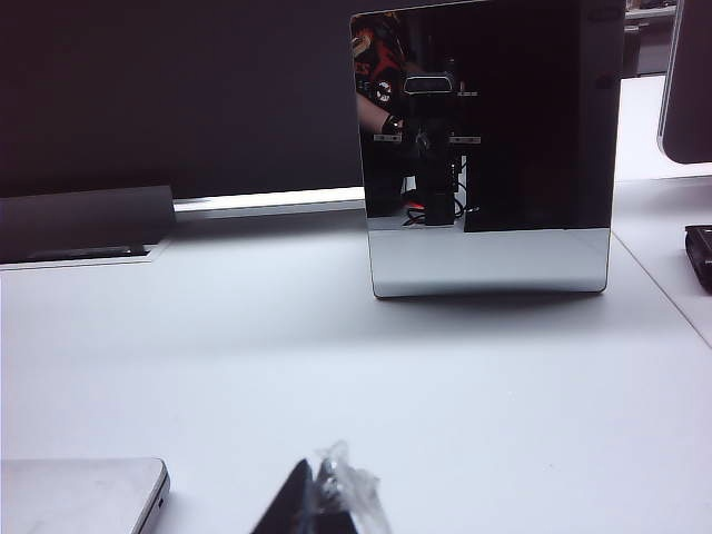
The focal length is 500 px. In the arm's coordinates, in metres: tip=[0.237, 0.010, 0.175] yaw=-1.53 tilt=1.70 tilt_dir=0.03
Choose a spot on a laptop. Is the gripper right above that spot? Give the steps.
Laptop: at (50, 495)
Going straight down, the gripper lands: below the picture
Gap right in the picture ≈ -0.175 m
Gap up in the picture ≈ 0.121 m
Picture right, in the arm's axes = (cos(yaw), sin(yaw)) = (cos(-1.53), sin(-1.53)) = (0.041, -0.999)
Picture up, in the arm's axes = (-sin(yaw), cos(yaw)) = (0.999, 0.041)
Move = gap right × picture right + gap up × picture up = -0.175 × (0.041, -0.999) + 0.121 × (0.999, 0.041) = (0.114, 0.180) m
Goal = tip + move = (0.237, 0.010) + (0.114, 0.180) = (0.351, 0.190) m
Length of the move = √(0.114² + 0.180²) = 0.213 m
Lined up (within 0.02 m)? 0.213 ≥ 0.02, so no
